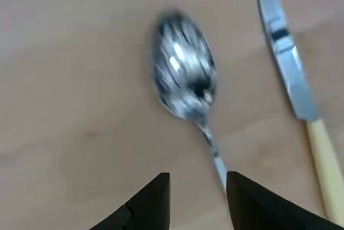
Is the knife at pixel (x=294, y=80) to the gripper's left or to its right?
right

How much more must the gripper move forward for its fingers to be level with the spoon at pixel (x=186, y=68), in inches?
1.9 in

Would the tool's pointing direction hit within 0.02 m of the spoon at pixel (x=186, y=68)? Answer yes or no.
no

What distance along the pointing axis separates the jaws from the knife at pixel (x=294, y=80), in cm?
9.1 cm

